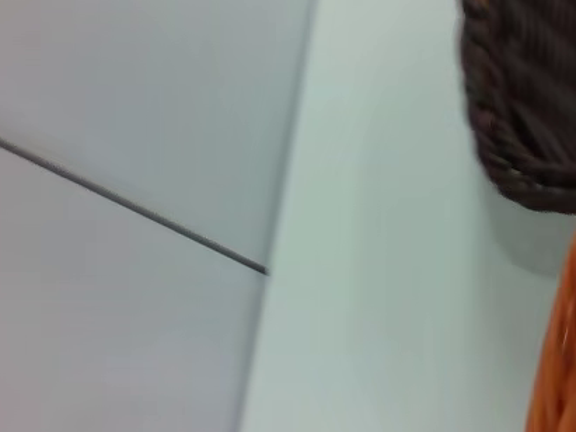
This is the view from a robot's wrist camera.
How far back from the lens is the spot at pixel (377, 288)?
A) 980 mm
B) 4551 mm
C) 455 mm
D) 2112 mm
C) 455 mm
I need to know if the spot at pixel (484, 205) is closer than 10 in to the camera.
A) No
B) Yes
A) No
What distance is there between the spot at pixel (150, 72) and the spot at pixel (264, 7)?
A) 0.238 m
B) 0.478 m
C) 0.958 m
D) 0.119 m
D) 0.119 m
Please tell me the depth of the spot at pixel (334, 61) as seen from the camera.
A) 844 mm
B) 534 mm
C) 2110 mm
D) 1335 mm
B) 534 mm
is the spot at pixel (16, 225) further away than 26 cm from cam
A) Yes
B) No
A) Yes
